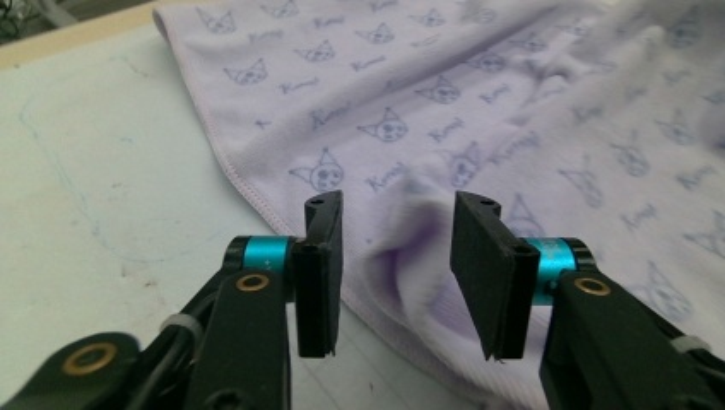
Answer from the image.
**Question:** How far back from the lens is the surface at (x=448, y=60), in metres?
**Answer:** approx. 0.270 m

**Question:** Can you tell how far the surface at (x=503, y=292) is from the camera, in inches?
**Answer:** approx. 3.0 in

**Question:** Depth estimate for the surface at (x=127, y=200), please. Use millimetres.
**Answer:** approx. 188 mm

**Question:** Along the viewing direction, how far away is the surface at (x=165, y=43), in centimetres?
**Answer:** approx. 27.3 cm

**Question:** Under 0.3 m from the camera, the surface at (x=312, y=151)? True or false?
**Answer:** true

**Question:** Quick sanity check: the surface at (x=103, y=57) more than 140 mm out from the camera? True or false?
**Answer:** true

